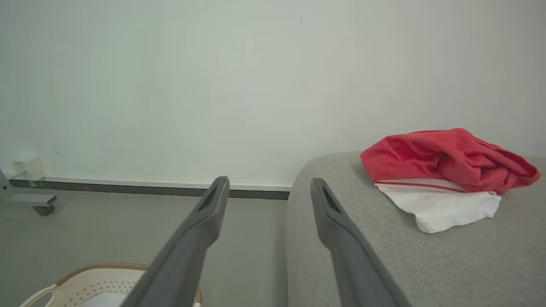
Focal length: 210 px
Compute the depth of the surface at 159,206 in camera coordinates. About 79.5 cm.
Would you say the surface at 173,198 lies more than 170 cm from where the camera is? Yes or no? No
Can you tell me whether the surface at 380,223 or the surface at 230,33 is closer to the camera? The surface at 380,223, by the look of it.
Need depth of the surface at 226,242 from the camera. Its depth is about 66.2 cm.
